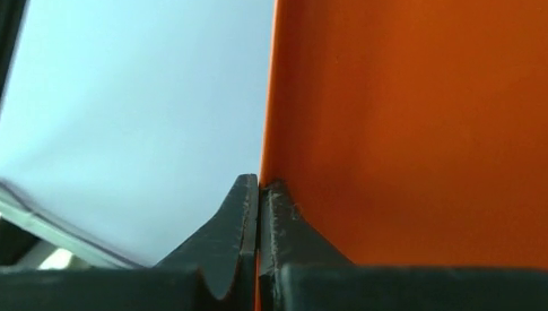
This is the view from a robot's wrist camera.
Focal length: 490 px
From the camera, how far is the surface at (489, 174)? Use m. The z-distance from the camera to the surface at (489, 174) is 0.159 metres.
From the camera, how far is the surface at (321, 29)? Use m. The z-distance from the camera to the surface at (321, 29) is 0.148 metres.
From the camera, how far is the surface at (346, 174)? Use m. The z-distance from the camera to the surface at (346, 174) is 0.156 metres.
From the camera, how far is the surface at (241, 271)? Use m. The z-distance from the camera to the surface at (241, 271) is 0.078 metres.
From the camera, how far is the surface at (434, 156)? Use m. The z-distance from the camera to the surface at (434, 156) is 0.157 metres.
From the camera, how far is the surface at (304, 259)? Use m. The z-distance from the camera to the surface at (304, 259) is 0.083 metres.
